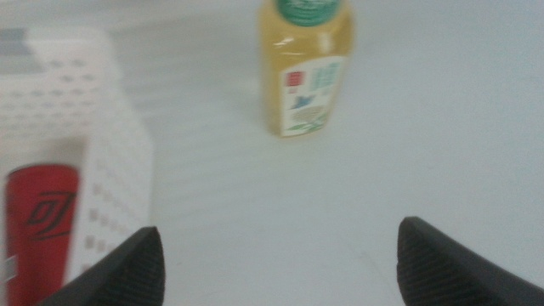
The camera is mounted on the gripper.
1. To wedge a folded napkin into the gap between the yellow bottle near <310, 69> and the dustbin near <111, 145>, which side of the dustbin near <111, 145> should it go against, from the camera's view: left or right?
right
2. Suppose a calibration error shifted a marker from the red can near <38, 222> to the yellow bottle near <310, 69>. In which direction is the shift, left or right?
right
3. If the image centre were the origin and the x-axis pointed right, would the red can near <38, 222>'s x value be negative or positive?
negative
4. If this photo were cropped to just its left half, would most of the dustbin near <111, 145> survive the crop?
yes
